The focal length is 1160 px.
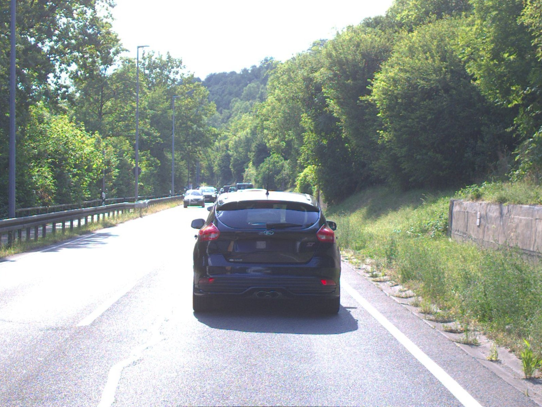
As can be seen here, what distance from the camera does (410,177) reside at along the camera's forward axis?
44.9m

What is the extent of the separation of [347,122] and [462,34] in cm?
1786

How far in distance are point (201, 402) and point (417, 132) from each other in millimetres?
32253

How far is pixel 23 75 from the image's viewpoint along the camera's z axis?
134 ft

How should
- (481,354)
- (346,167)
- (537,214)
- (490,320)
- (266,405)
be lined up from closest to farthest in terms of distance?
(266,405) → (481,354) → (490,320) → (537,214) → (346,167)

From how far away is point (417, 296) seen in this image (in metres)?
16.6

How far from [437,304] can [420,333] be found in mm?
2717

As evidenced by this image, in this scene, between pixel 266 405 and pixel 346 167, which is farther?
pixel 346 167

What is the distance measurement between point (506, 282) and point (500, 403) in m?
5.00

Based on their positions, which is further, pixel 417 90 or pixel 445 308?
pixel 417 90

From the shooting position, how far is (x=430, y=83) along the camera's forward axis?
1444 inches

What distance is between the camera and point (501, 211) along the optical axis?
21.9 m

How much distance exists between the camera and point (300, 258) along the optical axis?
13.2 metres

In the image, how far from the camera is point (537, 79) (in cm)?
2812

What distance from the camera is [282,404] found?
26.2ft

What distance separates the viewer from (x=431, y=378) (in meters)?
9.22

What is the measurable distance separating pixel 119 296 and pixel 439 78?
22302 mm

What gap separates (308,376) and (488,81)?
23626 mm

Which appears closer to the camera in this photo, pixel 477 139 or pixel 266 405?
pixel 266 405

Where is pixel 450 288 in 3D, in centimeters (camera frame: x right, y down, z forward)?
(250, 118, 1620)

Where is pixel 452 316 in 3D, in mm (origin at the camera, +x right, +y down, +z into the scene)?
(2118, 1312, 13613)

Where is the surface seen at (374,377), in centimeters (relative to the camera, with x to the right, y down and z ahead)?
(83, 137, 926)

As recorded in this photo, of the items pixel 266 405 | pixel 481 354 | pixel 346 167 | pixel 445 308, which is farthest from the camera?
pixel 346 167
